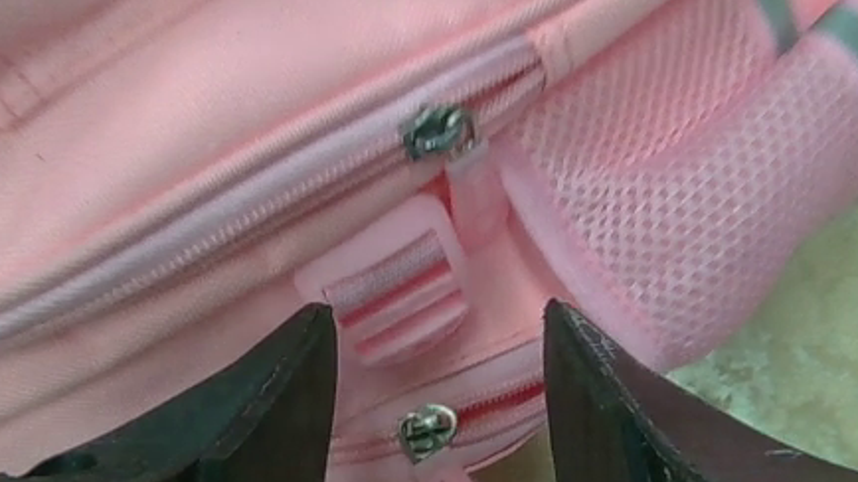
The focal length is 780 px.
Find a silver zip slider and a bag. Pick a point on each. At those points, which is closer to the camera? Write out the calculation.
Silver zip slider: pixel (426, 431), depth ≈ 16.5 cm
Bag: pixel (202, 46), depth ≈ 13.6 cm
Depths: 13.6 < 16.5
Closer to the camera: bag
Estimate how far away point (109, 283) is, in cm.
12.5
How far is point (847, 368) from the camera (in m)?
0.209
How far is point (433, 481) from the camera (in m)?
0.173
